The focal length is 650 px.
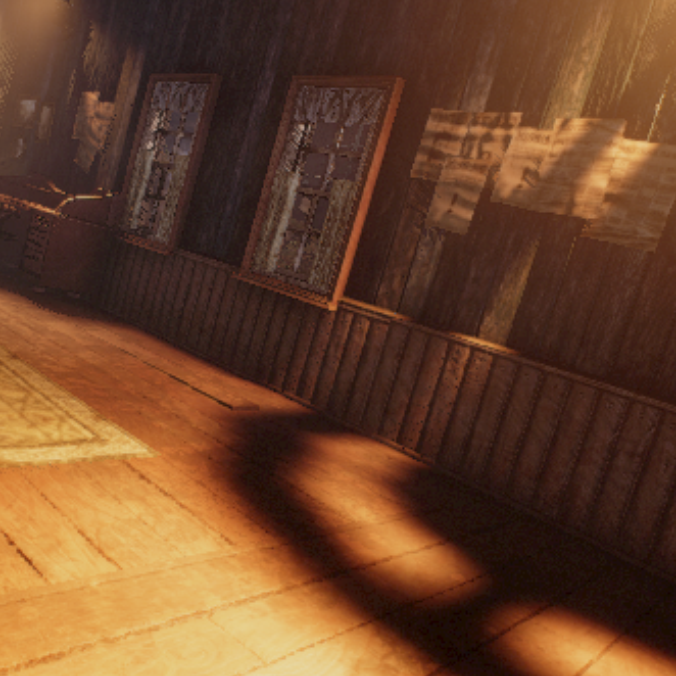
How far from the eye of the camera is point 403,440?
4.44 metres

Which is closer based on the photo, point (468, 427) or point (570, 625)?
point (570, 625)

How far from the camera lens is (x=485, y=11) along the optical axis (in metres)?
4.41

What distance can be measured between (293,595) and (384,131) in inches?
138

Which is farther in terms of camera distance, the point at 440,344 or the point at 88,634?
the point at 440,344

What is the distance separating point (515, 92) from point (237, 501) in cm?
309

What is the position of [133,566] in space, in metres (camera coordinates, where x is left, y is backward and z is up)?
(0.64, -1.97, -0.71)

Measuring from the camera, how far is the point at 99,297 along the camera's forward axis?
263 inches

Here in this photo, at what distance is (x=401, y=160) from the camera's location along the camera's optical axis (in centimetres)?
469

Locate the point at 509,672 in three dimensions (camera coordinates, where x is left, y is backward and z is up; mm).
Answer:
(-510, -2112, -1027)

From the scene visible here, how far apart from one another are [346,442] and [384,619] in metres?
2.11

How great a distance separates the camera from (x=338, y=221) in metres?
4.89

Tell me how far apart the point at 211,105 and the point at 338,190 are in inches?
71.8

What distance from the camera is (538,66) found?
4173mm

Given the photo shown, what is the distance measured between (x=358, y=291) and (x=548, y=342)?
1.39 meters

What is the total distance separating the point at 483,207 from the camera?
4301 mm

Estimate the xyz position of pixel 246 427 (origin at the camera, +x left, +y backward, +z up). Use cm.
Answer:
(57, -387, -53)

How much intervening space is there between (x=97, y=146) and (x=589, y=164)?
5271mm

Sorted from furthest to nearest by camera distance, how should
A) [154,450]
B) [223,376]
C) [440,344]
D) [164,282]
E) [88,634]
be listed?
1. [164,282]
2. [223,376]
3. [440,344]
4. [154,450]
5. [88,634]

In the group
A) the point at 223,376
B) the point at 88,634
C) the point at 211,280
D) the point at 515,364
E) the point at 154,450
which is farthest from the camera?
the point at 211,280

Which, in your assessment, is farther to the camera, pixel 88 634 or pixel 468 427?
pixel 468 427

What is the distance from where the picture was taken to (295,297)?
4.97 m

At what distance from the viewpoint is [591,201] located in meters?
3.91
